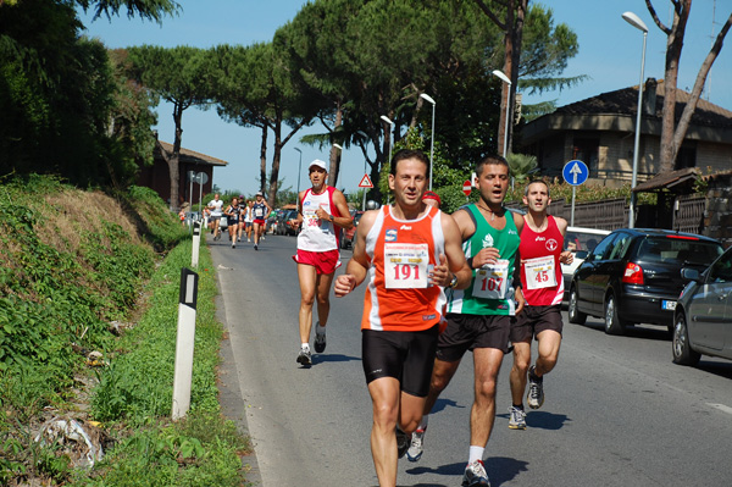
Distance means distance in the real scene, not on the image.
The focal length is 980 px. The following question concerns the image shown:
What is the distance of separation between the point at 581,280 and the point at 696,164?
3467 centimetres

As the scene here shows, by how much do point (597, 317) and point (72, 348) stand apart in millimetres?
11400

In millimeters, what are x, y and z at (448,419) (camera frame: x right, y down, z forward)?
(658, 1404, 7820)

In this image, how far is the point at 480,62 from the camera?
155 feet

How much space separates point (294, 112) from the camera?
61.6 meters

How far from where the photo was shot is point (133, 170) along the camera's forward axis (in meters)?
35.9

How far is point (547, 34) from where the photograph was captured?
47.9 m

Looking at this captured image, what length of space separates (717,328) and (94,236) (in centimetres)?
946

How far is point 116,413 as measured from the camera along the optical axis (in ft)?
21.1

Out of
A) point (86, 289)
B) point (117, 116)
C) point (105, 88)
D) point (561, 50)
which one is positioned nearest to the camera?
point (86, 289)

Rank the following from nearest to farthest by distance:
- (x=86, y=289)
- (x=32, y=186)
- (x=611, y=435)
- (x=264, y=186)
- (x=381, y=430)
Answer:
1. (x=381, y=430)
2. (x=611, y=435)
3. (x=86, y=289)
4. (x=32, y=186)
5. (x=264, y=186)

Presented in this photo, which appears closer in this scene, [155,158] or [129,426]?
[129,426]

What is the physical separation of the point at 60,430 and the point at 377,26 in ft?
138

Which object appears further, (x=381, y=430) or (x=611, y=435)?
(x=611, y=435)

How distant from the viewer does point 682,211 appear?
25.8 meters

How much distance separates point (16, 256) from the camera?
10156 millimetres

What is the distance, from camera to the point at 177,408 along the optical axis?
6.61 meters

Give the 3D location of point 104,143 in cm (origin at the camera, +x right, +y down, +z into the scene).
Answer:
(-809, -309, 3025)

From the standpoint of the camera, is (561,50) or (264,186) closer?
(561,50)

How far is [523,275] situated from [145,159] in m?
43.7

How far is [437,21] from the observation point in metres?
44.7

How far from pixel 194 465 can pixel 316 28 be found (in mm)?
48472

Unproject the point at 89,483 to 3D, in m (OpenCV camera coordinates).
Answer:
(-1.38, 1.20, 4.88)
